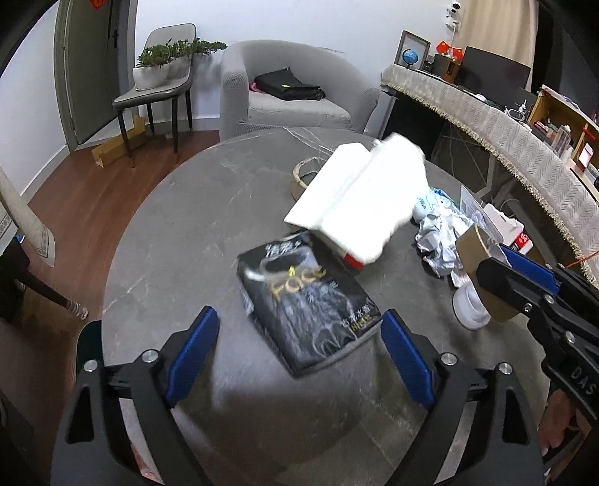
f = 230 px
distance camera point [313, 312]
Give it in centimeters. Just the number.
10.8
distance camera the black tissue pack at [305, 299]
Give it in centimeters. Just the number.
11.2
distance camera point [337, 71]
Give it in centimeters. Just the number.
93.4
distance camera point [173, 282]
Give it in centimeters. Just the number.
12.7
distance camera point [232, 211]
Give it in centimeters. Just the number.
17.4
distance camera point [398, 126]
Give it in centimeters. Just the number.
126.0
